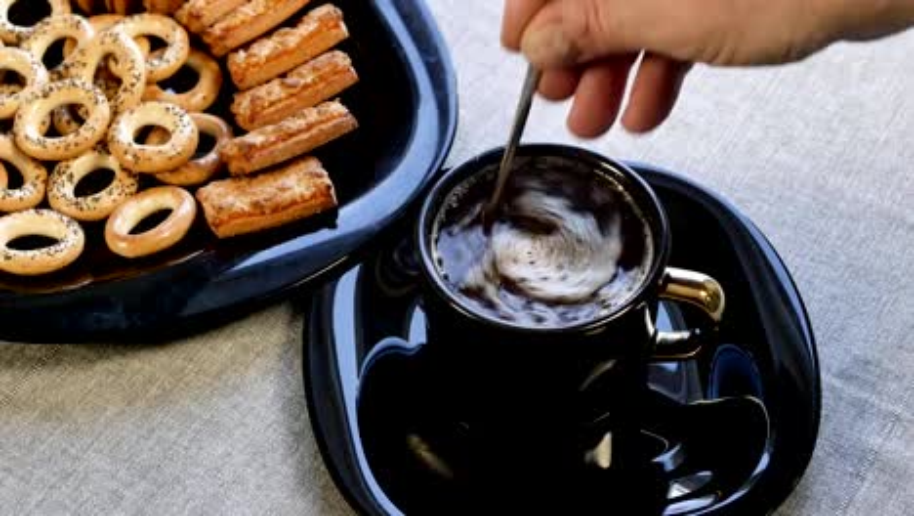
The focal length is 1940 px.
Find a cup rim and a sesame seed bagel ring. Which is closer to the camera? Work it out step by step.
Cup rim: pixel (557, 153), depth ≈ 64.3 cm
Sesame seed bagel ring: pixel (41, 118), depth ≈ 74.8 cm
Compare the depths: 64.3 < 74.8
Answer: cup rim
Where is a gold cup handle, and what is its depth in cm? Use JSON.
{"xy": [696, 298], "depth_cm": 61.4}
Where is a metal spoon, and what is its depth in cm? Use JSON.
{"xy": [512, 143], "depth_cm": 62.3}
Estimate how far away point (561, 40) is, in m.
0.61
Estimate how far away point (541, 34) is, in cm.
61.3
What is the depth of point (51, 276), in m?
0.68
